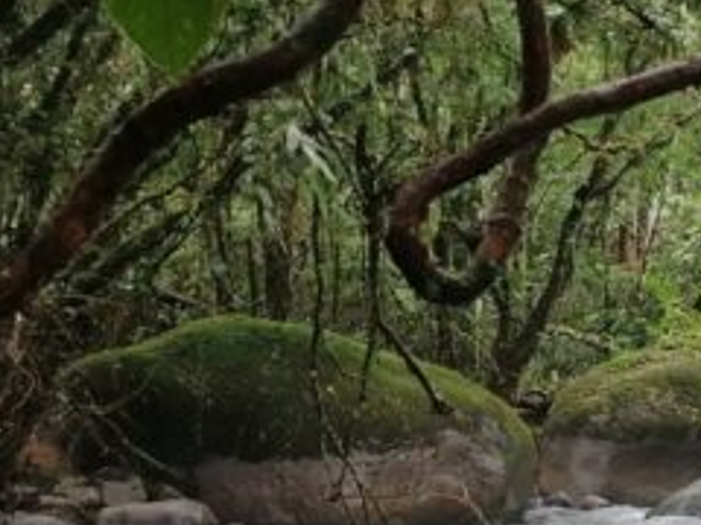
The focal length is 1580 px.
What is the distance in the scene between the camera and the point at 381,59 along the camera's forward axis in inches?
204

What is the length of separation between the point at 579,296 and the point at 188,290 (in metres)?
4.56

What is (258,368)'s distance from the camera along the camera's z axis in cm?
924

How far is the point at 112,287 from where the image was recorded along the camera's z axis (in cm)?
756

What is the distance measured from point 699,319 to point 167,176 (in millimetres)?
7301

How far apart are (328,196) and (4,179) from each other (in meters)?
2.85

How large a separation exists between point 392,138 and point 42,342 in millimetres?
1959

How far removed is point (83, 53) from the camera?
23.3 ft

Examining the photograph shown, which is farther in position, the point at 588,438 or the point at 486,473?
the point at 588,438

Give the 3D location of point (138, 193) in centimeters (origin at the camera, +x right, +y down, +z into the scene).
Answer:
(-79, -25, 603)

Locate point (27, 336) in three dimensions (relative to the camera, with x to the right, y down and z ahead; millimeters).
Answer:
(-902, 212, 4509)

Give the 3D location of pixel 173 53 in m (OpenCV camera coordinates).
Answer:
(-0.11, -0.13, 1.03)

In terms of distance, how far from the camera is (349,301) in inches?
345

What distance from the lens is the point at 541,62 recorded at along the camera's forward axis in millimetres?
1811

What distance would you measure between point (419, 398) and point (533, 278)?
3.61 meters

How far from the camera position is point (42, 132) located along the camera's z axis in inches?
268

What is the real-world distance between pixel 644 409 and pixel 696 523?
1518 millimetres

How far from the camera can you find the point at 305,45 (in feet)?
3.95

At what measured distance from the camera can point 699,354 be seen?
38.6 feet
